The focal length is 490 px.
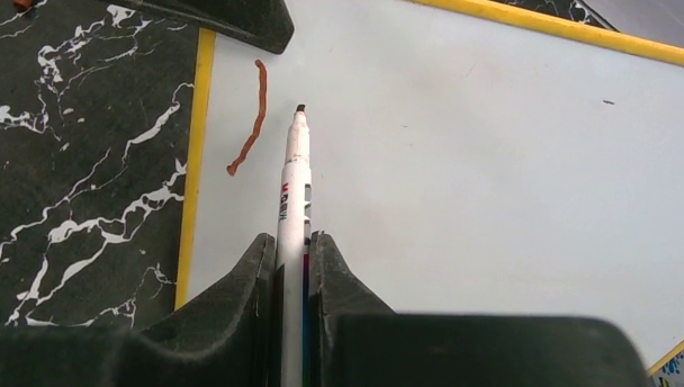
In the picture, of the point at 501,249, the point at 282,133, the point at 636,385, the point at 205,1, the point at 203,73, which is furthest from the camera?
the point at 501,249

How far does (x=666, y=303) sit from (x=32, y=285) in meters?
0.420

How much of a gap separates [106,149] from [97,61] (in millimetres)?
73

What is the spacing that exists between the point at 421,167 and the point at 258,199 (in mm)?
79

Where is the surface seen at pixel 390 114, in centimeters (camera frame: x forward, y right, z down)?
(21.0, 2.1, -3.4)

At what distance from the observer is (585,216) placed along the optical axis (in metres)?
0.260

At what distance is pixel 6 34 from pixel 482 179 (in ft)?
1.188

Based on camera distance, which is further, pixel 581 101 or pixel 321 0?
pixel 581 101

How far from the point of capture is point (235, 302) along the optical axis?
0.295ft

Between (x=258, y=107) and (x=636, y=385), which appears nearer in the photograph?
(x=636, y=385)

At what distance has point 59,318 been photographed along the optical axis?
0.326 meters

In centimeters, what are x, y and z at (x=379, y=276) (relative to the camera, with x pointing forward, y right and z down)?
(27.6, 2.1, 4.6)

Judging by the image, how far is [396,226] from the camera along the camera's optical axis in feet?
0.828

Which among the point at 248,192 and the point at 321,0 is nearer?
the point at 321,0

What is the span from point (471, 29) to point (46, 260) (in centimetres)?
31.4

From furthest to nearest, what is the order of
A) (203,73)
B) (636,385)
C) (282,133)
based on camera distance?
(282,133), (203,73), (636,385)

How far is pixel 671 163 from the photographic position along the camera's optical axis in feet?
0.801

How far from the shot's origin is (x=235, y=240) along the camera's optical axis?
9.79 inches

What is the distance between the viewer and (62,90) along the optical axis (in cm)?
35.9

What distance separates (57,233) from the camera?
33.7cm

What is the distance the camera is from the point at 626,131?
22.8 centimetres

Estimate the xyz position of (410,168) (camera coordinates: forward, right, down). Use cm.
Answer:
(22.9, 3.1, -1.2)

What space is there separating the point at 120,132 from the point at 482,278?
280mm
